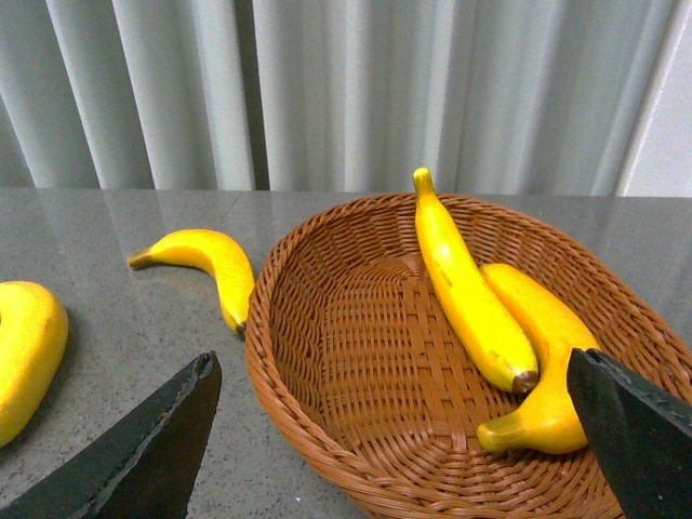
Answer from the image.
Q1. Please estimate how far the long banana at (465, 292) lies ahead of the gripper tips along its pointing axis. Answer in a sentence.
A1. Only counting the approach direction, the long banana at (465, 292) is forward of the fingertip plane by 0.193 m.

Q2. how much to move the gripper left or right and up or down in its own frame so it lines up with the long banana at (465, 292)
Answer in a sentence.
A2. Aligning the claw with the long banana at (465, 292) in the end effector's frame takes 0.080 m to the right and 0.109 m down.

